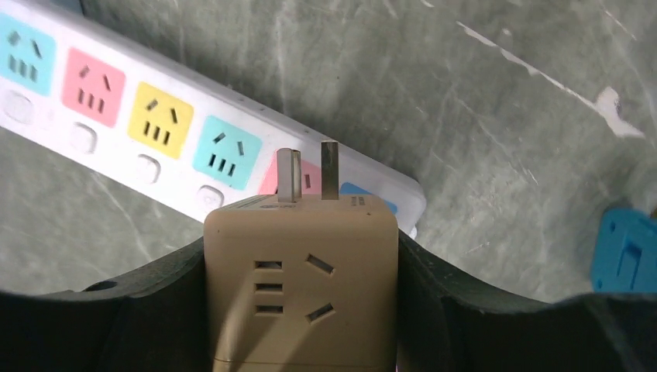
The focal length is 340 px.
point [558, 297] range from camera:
21.2 cm
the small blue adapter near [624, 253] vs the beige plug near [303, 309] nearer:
the beige plug
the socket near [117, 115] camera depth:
19.1 cm
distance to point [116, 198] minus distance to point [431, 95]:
8.1 cm
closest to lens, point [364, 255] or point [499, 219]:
point [364, 255]
